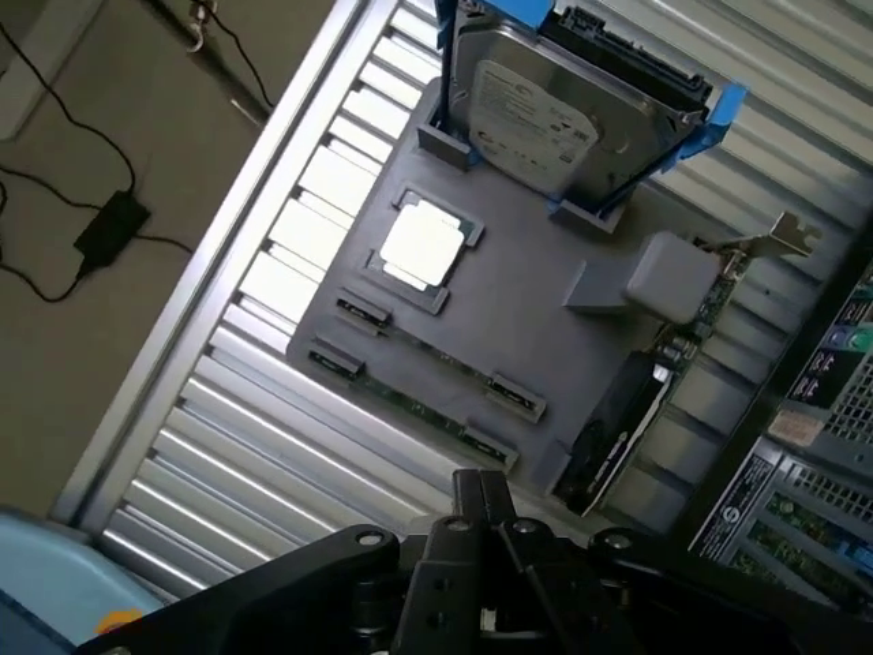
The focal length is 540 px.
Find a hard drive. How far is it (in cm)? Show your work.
Pixel: (568, 108)
Opposite edges: (455, 40), (664, 160)
Size in the image = sqrt((664 - 455)**2 + (160 - 40)**2) = 241 px
Actual size ~ 9.9 cm
Depth = focal length * actual size / size in the image = 540 * 9.9 / 241 = 22.2 cm
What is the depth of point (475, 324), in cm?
34.2
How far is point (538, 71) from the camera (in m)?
0.205
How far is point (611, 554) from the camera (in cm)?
10.0
